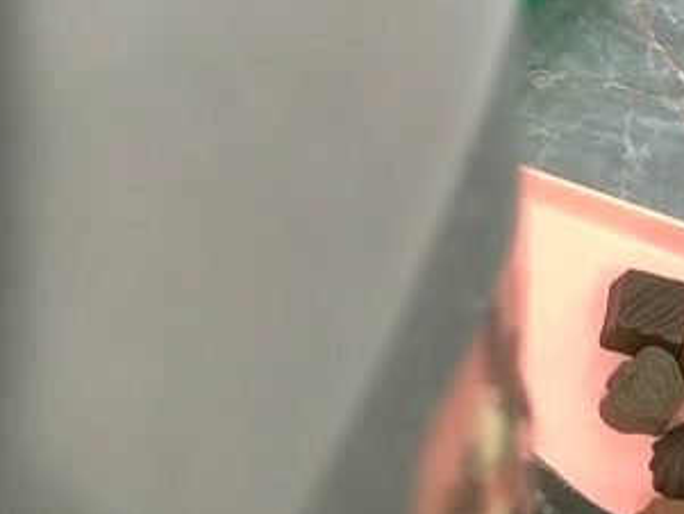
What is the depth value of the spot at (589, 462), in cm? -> 27.4 cm
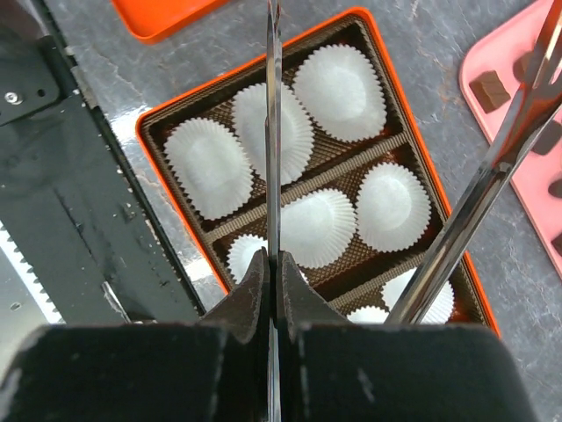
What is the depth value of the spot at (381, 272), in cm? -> 30.6 cm
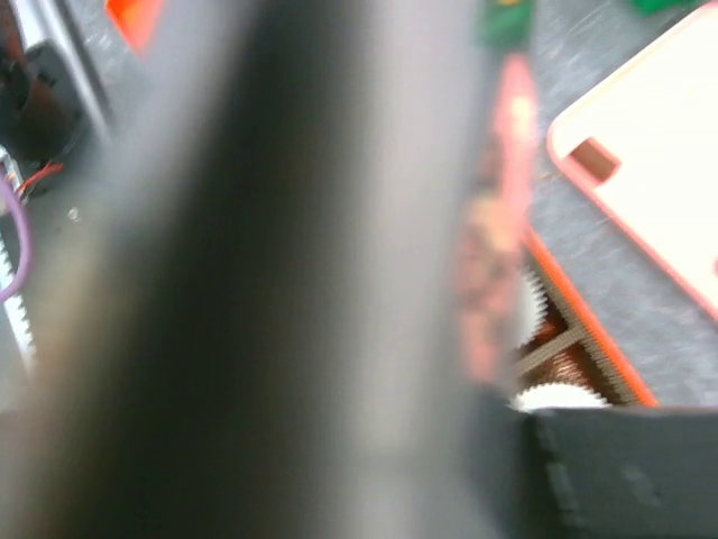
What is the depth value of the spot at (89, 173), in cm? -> 37.0 cm
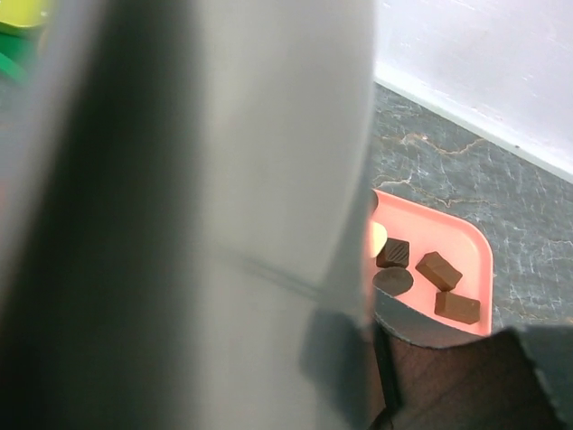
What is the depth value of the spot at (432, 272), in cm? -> 31.6 cm
